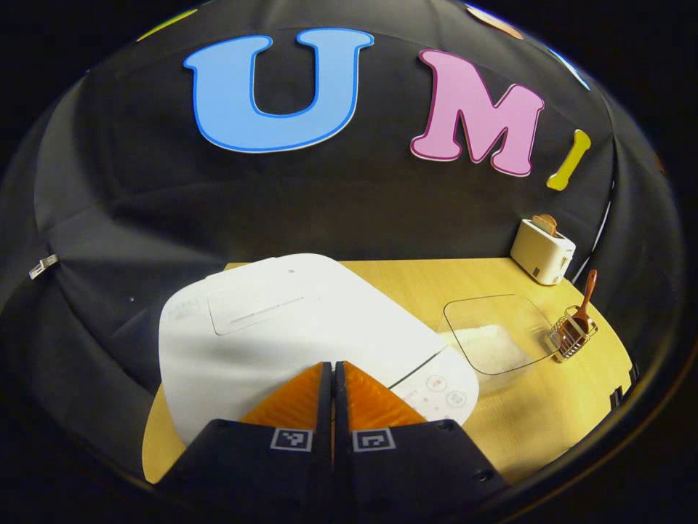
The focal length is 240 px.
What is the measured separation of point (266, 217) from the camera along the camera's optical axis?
0.480 m

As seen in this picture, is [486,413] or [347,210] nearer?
[486,413]

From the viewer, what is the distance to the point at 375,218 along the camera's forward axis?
1.719 ft

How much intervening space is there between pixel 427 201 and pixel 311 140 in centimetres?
29.8

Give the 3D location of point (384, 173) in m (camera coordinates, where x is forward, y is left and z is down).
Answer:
(0.431, -0.072, -0.200)

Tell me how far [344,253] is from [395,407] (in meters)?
0.528

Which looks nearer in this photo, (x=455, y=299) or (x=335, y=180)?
(x=335, y=180)

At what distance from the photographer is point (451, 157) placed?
414mm

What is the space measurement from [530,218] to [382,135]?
558 millimetres

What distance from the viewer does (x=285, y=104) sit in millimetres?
296

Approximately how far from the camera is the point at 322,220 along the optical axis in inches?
20.16

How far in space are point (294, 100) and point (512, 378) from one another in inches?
26.68

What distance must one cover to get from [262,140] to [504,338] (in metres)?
0.635

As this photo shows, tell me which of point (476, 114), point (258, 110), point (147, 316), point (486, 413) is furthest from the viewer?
point (147, 316)

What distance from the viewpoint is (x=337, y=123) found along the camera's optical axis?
331mm

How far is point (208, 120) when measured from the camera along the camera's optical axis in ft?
0.929

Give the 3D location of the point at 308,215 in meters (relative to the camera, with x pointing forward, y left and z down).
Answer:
(0.496, 0.088, -0.116)

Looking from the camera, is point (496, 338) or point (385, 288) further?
point (385, 288)

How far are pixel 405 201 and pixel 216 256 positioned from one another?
498 millimetres

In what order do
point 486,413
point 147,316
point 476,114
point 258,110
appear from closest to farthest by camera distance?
point 486,413 → point 258,110 → point 476,114 → point 147,316

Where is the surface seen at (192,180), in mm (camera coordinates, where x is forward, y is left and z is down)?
(366, 312, -190)

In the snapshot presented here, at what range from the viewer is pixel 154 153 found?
0.965 ft

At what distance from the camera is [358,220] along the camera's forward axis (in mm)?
523
